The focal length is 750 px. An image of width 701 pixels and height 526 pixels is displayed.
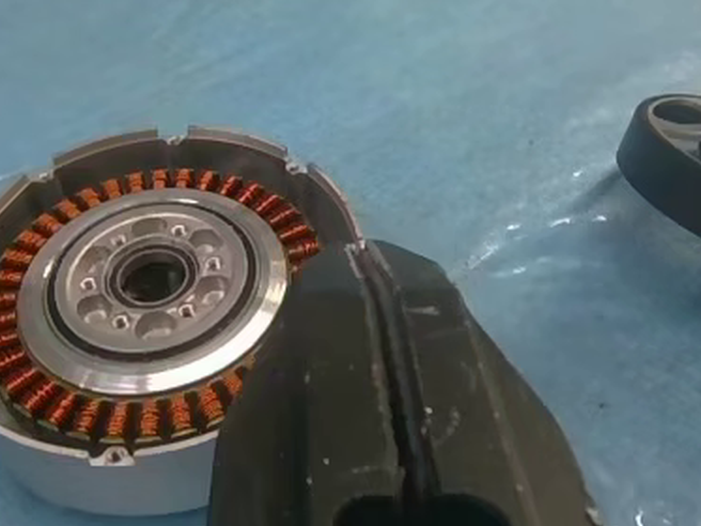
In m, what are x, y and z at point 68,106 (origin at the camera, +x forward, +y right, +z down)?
(0.252, -0.100, -0.056)

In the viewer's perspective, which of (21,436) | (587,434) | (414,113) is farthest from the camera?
(414,113)

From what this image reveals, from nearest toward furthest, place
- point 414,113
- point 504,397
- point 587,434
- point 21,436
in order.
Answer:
point 504,397, point 21,436, point 587,434, point 414,113

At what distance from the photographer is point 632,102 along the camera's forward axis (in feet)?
0.84

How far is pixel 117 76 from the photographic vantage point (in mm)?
266

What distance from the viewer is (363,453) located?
0.06 meters

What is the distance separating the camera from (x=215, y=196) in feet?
0.59

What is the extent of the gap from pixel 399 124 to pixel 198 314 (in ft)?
0.39

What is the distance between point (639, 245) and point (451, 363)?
154mm

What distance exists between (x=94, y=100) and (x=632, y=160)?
0.18 metres

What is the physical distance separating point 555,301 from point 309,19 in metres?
0.16

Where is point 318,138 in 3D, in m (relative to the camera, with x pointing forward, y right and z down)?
(0.242, -0.010, -0.041)

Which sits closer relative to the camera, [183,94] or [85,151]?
[85,151]

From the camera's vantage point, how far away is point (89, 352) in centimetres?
14.9

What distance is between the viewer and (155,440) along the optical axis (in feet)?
0.46

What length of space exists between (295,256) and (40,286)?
0.06 m

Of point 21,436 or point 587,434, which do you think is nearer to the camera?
point 21,436

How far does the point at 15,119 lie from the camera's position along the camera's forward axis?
0.25m

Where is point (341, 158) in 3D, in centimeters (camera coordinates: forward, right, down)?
(23.4, -0.3, -3.3)

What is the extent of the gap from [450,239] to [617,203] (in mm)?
51

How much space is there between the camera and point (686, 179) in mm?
188

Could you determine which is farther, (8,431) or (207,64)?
(207,64)

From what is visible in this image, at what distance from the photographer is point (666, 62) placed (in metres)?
0.27
